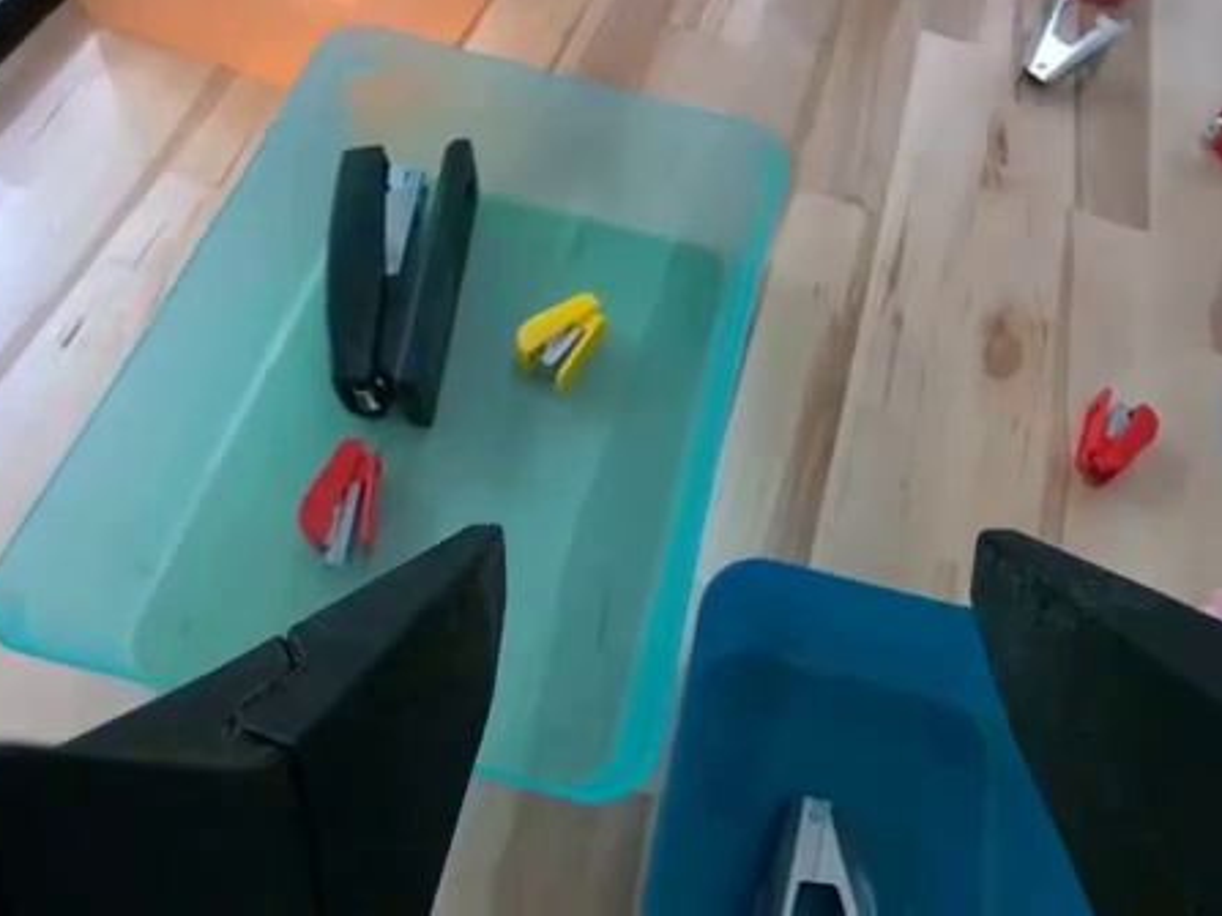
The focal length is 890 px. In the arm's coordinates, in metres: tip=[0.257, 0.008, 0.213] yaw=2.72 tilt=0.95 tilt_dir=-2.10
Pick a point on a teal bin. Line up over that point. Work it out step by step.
Teal bin: at (157, 572)
Where the gripper would land: (601, 855)
Gap right in the image: about -0.158 m
Gap up in the image: about 0.086 m
Image right, in the arm's axes = (cos(yaw), sin(yaw)) = (cos(2.72), sin(2.72)) = (-0.912, 0.409)
Image up, in the arm's axes = (-sin(yaw), cos(yaw)) = (-0.409, -0.912)
Move = gap right * image right + gap up * image up = -0.158 * (-0.912, 0.409) + 0.086 * (-0.409, -0.912) = (0.109, -0.143) m
Target = tip + move = (0.257, 0.008) + (0.109, -0.143) = (0.366, -0.135) m
Length of the move = sqrt(0.109^2 + (-0.143)^2) = 0.180 m
Already lined up (within 0.02 m)? 0.180 >= 0.02, so no
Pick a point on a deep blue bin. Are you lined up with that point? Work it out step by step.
Deep blue bin: at (843, 712)
Where the gripper would land: (601, 855)
Gap right in the image: about 0.085 m
Gap up in the image: about 0.048 m
Image right, in the arm's axes = (cos(yaw), sin(yaw)) = (cos(2.72), sin(2.72)) = (-0.912, 0.409)
Image up, in the arm's axes = (-sin(yaw), cos(yaw)) = (-0.409, -0.912)
Move = gap right * image right + gap up * image up = 0.085 * (-0.912, 0.409) + 0.048 * (-0.409, -0.912) = (-0.097, -0.009) m
Target = tip + move = (0.257, 0.008) + (-0.097, -0.009) = (0.160, -0.001) m
Length of the move = sqrt((-0.097)^2 + (-0.009)^2) = 0.097 m
Lined up (within 0.02 m)? 0.097 >= 0.02, so no
